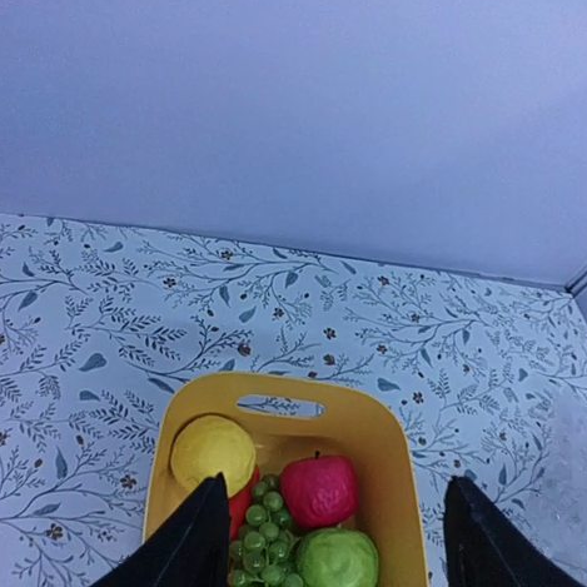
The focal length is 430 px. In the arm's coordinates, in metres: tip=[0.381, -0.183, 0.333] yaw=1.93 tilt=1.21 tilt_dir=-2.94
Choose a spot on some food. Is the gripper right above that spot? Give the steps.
Food: pixel (318, 486)
Spot straight below the gripper: (201, 560)
Error right in the image ≈ 0.087 m
Error up in the image ≈ 0.072 m
Image right, in the arm's axes = (cos(yaw), sin(yaw)) = (cos(1.93), sin(1.93)) = (-0.352, 0.936)
Image up, in the arm's axes = (-sin(yaw), cos(yaw)) = (-0.936, -0.352)
Move = error right × image right + error up × image up = 0.087 × (-0.352, 0.936) + 0.072 × (-0.936, -0.352) = (-0.098, 0.056) m
Goal = tip + move = (0.381, -0.183) + (-0.098, 0.056) = (0.283, -0.127) m
Length of the move = √((-0.098)² + 0.056²) = 0.113 m
Lined up (within 0.02 m)? 0.113 ≥ 0.02, so no
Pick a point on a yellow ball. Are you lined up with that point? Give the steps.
Yellow ball: pixel (212, 446)
Spot straight below the gripper: (201, 560)
Error right in the image ≈ -0.009 m (measured in the arm's xy plane; from this camera angle, the point appears right of the landing spot)
Error up in the image ≈ 0.093 m
Image right, in the arm's axes = (cos(yaw), sin(yaw)) = (cos(1.93), sin(1.93)) = (-0.352, 0.936)
Image up, in the arm's axes = (-sin(yaw), cos(yaw)) = (-0.936, -0.352)
Move = error right × image right + error up × image up = -0.009 × (-0.352, 0.936) + 0.093 × (-0.936, -0.352) = (-0.084, -0.041) m
Goal = tip + move = (0.381, -0.183) + (-0.084, -0.041) = (0.297, -0.224) m
Length of the move = √((-0.084)² + (-0.041)²) = 0.093 m
Lined up (within 0.02 m)? 0.093 ≥ 0.02, so no
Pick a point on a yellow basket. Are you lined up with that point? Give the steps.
Yellow basket: pixel (354, 427)
Spot straight below the gripper: (201, 560)
Error right in the image ≈ 0.122 m
Error up in the image ≈ 0.134 m
Image right, in the arm's axes = (cos(yaw), sin(yaw)) = (cos(1.93), sin(1.93)) = (-0.352, 0.936)
Image up, in the arm's axes = (-sin(yaw), cos(yaw)) = (-0.936, -0.352)
Move = error right × image right + error up × image up = 0.122 × (-0.352, 0.936) + 0.134 × (-0.936, -0.352) = (-0.168, 0.067) m
Goal = tip + move = (0.381, -0.183) + (-0.168, 0.067) = (0.213, -0.116) m
Length of the move = √((-0.168)² + 0.067²) = 0.181 m
Lined up (within 0.02 m)? 0.181 ≥ 0.02, so no
